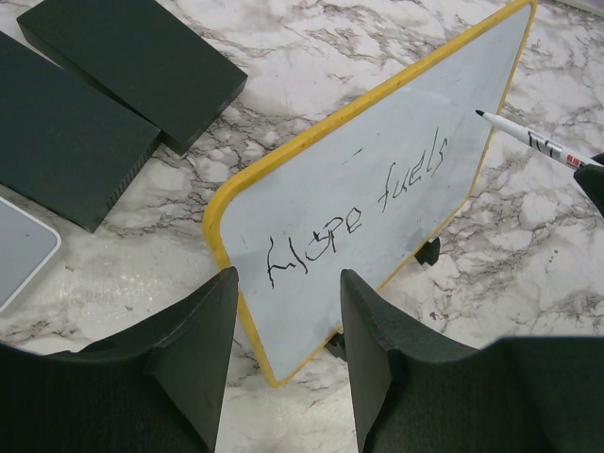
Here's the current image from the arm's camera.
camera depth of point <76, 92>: 11 inches
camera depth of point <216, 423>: 5 inches
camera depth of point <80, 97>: 11 inches
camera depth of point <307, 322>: 10 inches
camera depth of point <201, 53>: 13 inches
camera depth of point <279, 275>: 8 inches
